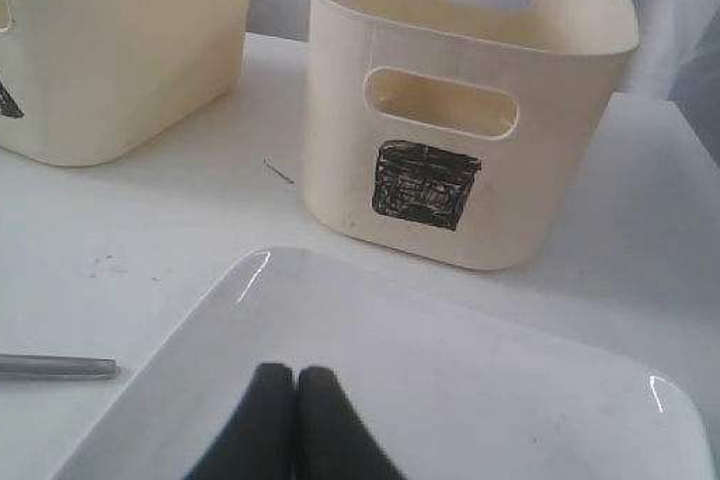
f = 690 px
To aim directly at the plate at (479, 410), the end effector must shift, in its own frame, down.
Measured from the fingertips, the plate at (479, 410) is 0.238 m away.
